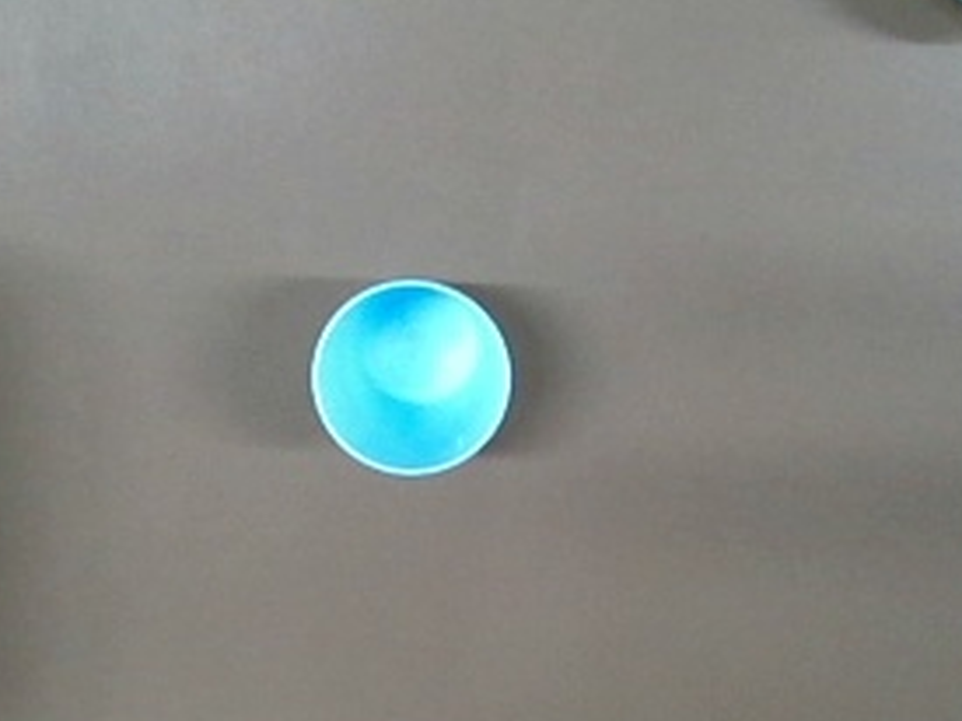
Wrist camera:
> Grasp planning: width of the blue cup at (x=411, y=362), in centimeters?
about 8.2 cm
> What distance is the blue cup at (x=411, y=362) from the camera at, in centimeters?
about 60.3 cm
